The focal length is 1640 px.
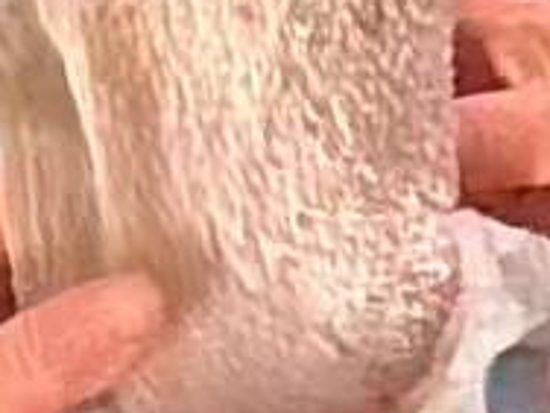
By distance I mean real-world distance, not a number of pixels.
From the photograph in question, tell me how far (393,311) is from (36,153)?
87 mm

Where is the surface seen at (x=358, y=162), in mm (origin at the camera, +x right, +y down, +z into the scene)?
(18, -9, 350)

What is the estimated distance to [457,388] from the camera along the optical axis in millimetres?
1322

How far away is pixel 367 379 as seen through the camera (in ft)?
1.26

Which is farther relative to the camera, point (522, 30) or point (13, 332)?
point (522, 30)

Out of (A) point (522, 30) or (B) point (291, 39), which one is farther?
(A) point (522, 30)

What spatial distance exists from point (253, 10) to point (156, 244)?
0.181 ft

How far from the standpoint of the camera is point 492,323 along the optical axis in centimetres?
141.6

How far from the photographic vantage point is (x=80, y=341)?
345mm

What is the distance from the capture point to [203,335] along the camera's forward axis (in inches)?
14.23

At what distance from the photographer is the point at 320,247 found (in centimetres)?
35.5

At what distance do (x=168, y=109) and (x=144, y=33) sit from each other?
2.0cm

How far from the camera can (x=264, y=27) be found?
353 mm

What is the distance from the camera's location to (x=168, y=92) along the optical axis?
362 millimetres

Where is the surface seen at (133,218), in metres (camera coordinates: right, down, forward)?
(-0.031, 0.003, 0.359)

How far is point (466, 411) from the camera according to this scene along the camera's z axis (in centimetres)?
131.3

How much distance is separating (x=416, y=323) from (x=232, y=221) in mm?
51

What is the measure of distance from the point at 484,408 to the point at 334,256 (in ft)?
3.22

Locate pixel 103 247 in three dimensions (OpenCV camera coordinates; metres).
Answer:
(-0.038, 0.009, 0.362)

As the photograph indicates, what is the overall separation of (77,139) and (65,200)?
1.4 cm
